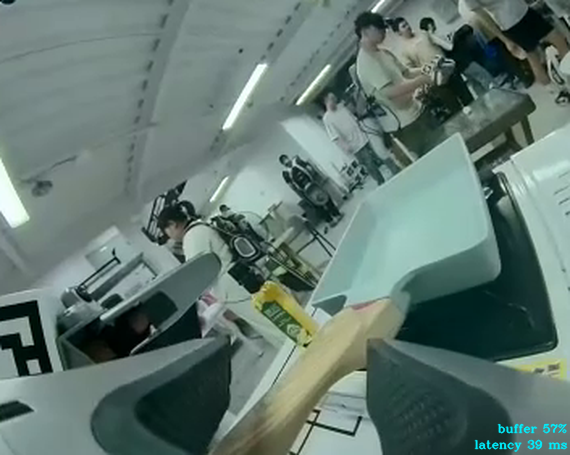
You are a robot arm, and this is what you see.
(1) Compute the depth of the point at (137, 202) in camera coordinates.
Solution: about 3.73m
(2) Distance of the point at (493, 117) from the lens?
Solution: about 0.83m
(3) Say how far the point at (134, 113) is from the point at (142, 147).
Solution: about 0.49m
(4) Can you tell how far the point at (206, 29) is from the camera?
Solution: about 2.17m
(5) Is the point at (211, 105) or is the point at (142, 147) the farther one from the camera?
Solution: the point at (211, 105)
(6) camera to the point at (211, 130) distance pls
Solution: about 4.45m
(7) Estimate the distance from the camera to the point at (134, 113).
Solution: about 2.46m
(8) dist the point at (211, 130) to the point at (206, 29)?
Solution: about 2.36m
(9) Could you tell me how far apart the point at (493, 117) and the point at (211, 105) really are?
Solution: about 3.91m
